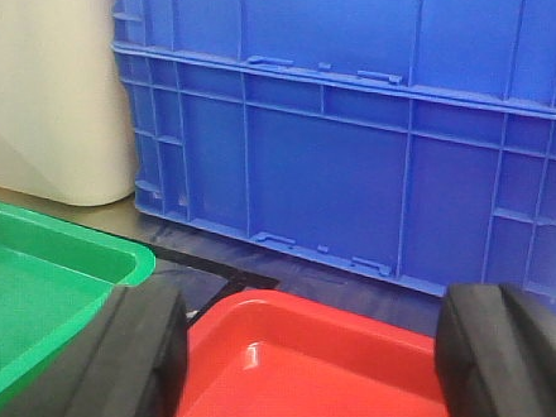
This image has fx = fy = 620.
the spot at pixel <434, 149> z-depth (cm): 43
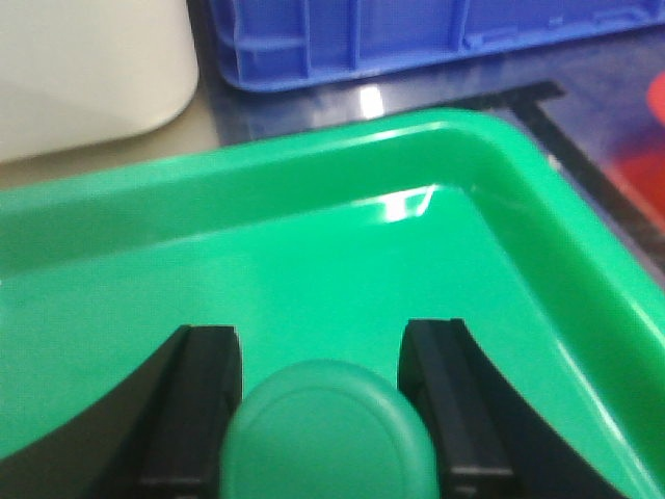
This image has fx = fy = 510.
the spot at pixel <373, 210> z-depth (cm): 23
